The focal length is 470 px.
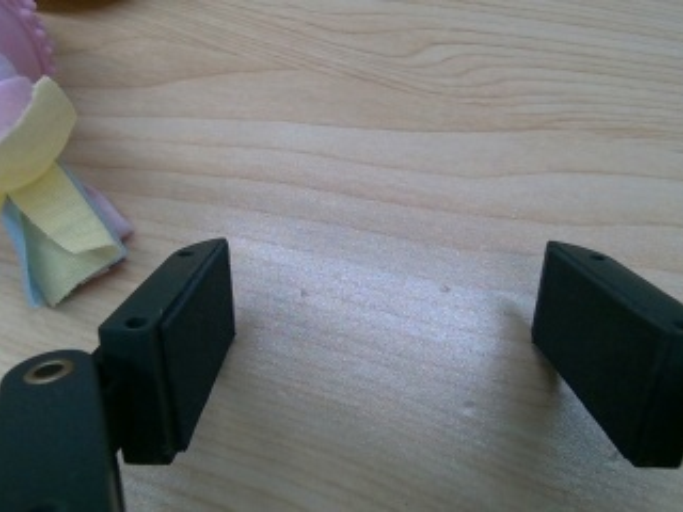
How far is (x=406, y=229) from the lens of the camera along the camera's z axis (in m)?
0.116

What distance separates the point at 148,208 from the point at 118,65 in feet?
0.190

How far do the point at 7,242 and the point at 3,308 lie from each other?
0.018 m

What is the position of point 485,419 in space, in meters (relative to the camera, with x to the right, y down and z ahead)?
(0.030, 0.034, 0.095)

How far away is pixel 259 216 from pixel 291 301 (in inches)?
0.99

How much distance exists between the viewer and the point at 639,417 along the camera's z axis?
0.209 feet

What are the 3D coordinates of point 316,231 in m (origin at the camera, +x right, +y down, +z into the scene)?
(-0.006, -0.006, 0.116)

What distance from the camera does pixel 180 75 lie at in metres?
0.143

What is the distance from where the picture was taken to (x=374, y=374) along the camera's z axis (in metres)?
0.099

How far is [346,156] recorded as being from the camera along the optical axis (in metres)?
0.127

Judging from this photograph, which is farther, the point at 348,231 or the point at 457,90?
the point at 457,90

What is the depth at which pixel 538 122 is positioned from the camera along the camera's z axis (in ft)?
0.437

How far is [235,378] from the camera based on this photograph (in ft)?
0.325

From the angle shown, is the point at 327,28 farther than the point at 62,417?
Yes

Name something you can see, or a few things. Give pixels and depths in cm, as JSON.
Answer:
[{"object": "ribbon toy", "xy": [13, 161], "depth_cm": 8.5}]

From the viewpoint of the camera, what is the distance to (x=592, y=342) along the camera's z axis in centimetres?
7.4

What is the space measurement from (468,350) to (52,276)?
92 millimetres

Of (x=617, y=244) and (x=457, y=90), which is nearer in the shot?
(x=617, y=244)
